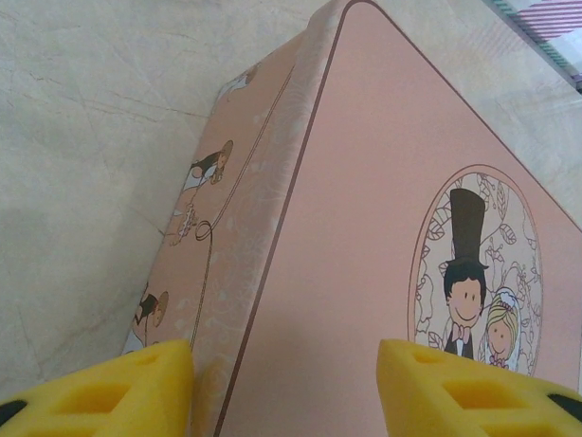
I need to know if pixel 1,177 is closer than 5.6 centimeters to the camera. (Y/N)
N
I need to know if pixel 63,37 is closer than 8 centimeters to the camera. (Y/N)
N
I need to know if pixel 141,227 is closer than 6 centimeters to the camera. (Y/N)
N
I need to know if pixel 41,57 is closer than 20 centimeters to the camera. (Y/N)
Y
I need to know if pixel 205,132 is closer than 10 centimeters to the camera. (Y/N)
N
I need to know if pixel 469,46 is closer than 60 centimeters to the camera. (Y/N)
Y
